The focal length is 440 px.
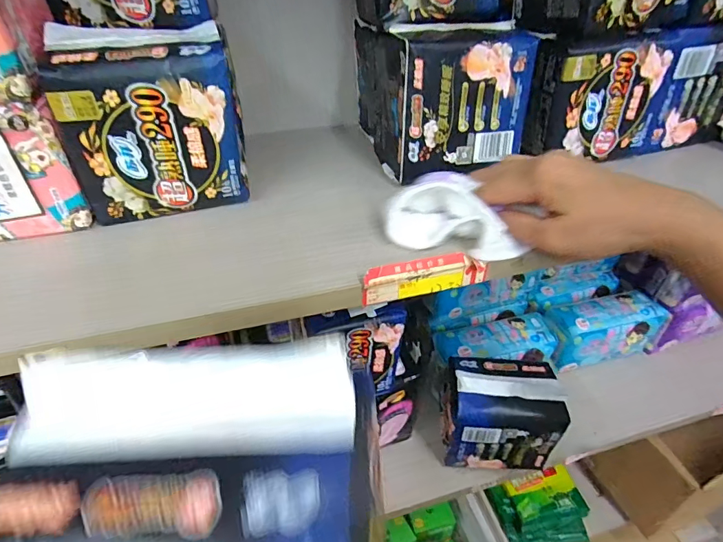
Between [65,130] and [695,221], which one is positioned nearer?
[695,221]

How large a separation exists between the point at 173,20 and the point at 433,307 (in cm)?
40.3

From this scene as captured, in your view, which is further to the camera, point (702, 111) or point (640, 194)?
point (702, 111)

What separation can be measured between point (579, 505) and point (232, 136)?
81.2 centimetres

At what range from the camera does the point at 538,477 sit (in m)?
0.77

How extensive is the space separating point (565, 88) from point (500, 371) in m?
0.29

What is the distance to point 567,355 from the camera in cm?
58.9

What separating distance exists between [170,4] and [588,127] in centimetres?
36.1

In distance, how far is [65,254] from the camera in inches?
12.27

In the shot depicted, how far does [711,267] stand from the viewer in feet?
0.79

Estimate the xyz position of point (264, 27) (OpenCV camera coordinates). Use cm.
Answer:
(-9.6, -24.2, 43.5)

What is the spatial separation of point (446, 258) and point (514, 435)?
0.829 feet

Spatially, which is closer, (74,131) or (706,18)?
(74,131)

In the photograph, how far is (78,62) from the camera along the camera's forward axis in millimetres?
269

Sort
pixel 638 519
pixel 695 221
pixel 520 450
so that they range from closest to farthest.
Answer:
pixel 695 221 < pixel 520 450 < pixel 638 519

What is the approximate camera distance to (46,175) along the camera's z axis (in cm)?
30.0

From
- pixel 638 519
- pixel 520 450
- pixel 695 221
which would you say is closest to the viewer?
pixel 695 221

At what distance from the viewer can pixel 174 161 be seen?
318 mm

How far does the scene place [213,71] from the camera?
0.29m

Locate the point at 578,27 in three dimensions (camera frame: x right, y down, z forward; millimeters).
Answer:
(168, -188, 334)

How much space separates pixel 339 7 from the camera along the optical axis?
44.0 cm

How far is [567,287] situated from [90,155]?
603 millimetres

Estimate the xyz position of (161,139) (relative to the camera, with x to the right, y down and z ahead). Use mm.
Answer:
(-139, -92, 307)
